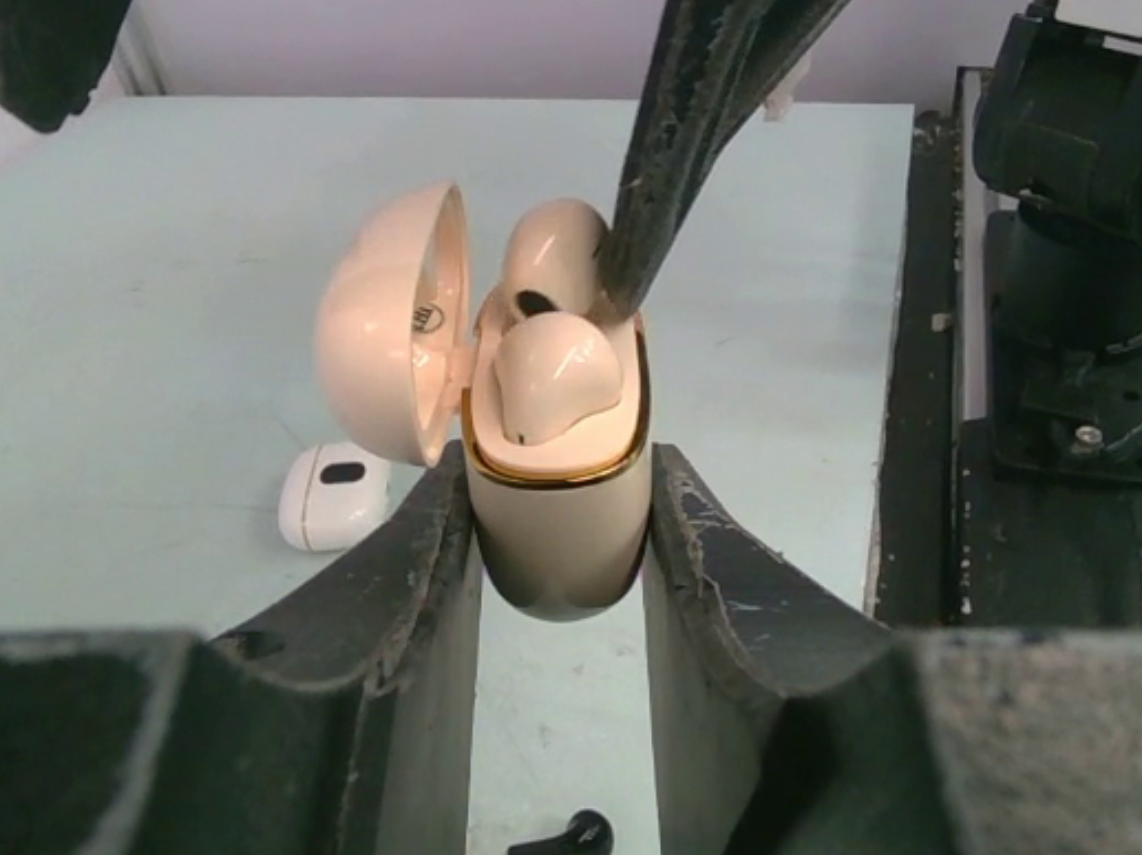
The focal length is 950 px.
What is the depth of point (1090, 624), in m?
0.324
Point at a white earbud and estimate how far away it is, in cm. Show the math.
Position in the image: (557, 365)
Endpoints: (501, 398), (610, 343)
Size in the image = sqrt((610 - 501)**2 + (398 - 343)**2) = 122 px
True size ~ 1.4 cm
Distance from the camera = focal length * true size / size in the image = 950 * 1.4 / 122 = 10.9 cm
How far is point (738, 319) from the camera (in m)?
0.491
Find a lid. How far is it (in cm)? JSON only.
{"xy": [396, 356], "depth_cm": 10.0}
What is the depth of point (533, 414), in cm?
10.6
